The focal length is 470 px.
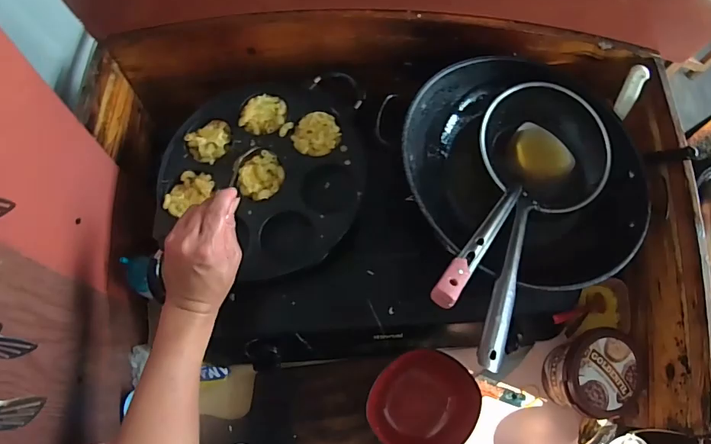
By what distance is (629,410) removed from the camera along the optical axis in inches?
23.51

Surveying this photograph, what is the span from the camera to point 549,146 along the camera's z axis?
62.0 cm

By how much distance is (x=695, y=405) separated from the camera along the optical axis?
0.45 meters

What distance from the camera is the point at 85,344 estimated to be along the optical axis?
502 mm

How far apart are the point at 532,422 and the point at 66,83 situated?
35.80 inches

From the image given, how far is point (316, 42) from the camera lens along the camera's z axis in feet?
2.03

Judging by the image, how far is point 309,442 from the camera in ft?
2.07

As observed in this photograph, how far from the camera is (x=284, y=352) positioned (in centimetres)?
63.1

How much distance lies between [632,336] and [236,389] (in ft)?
2.01

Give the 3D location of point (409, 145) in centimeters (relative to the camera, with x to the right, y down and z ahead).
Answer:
(6.4, -9.4, 56.1)

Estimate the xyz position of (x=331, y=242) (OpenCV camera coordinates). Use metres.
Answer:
(-0.029, 0.025, 0.580)

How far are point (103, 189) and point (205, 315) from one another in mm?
265

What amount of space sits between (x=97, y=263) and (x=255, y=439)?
1.132 ft

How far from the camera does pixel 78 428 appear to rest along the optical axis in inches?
18.15

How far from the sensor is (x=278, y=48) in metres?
0.63

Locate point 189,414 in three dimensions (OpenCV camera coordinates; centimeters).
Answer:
(-16.8, 18.1, 41.4)
